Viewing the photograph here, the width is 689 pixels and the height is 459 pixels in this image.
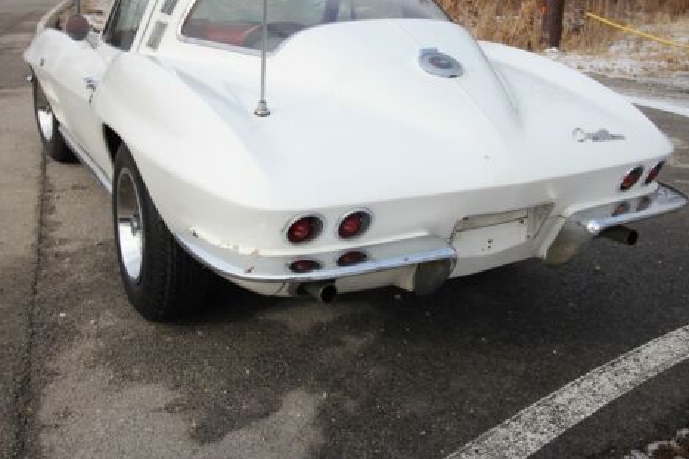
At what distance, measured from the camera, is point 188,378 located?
8.54 ft

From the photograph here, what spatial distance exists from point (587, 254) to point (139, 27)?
2.70m

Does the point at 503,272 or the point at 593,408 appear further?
the point at 503,272

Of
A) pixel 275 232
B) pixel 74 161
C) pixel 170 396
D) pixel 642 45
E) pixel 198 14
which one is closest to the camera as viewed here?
pixel 275 232

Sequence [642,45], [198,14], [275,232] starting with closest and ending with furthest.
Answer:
[275,232] < [198,14] < [642,45]

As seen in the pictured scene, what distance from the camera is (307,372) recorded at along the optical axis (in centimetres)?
267

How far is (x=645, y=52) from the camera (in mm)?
10380

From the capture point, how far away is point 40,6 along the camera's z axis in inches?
694

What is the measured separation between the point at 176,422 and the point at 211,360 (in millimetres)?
380

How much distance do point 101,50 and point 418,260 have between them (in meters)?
2.49

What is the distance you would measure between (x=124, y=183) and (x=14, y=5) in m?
18.1

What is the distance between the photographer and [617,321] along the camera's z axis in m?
3.10

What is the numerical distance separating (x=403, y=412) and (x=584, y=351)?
89cm

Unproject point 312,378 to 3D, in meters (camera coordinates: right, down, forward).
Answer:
(-0.13, 0.57, 2.64)

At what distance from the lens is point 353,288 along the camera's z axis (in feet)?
7.67

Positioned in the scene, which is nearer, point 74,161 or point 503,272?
point 503,272

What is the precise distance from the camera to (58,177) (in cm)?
475

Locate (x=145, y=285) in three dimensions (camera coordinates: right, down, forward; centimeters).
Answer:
(-81, 23, 276)

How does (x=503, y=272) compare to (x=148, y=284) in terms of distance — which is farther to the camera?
(x=503, y=272)

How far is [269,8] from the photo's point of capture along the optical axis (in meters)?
3.24

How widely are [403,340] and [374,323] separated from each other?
0.17 meters

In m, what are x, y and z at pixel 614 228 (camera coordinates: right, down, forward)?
(1.07, -0.01, 2.71)

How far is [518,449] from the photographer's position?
2264mm
